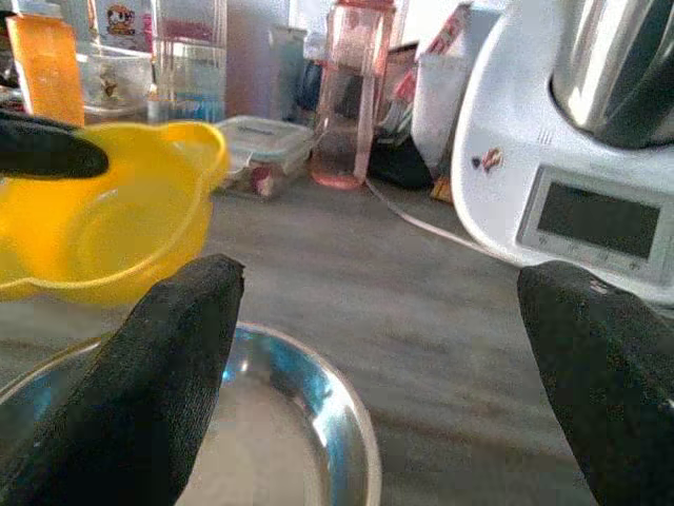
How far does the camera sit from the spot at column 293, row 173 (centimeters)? 49.3 cm
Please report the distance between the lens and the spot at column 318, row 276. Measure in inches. 13.5 in
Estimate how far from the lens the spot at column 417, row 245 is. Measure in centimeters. 42.3 cm
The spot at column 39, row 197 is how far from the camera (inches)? 8.8 in
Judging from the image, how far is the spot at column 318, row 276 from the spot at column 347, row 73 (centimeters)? 26.7 cm
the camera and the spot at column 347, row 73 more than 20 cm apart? Yes
